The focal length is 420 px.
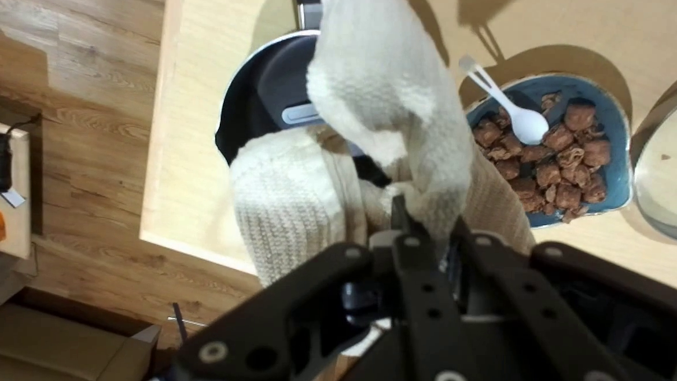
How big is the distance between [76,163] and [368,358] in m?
1.657

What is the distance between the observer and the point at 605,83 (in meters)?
0.446

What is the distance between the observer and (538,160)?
475mm

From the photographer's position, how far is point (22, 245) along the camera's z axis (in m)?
1.481

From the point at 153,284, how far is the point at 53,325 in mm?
379

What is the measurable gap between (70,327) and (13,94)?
872 millimetres

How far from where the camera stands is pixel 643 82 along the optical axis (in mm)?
442

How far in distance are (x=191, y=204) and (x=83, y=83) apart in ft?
3.388

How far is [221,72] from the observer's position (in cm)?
48.5

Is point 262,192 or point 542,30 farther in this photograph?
point 542,30

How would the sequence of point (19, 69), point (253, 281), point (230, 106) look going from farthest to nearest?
point (253, 281)
point (19, 69)
point (230, 106)

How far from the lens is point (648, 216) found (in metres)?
0.497

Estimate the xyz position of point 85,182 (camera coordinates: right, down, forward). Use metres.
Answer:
(-0.880, -0.030, 1.504)

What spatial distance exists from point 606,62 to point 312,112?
1.039 feet

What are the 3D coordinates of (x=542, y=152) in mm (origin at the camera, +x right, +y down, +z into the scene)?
(227, -42, 467)

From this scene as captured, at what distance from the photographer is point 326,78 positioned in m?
0.152

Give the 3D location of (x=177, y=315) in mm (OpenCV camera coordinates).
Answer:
(-640, 500, 1719)

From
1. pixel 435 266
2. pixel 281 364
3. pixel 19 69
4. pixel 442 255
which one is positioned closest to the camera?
pixel 281 364

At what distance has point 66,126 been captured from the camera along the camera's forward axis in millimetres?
1411

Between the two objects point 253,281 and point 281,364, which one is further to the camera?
point 253,281

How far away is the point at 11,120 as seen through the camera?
1415 mm

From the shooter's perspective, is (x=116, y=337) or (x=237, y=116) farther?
(x=116, y=337)

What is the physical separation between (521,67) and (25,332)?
6.071 feet
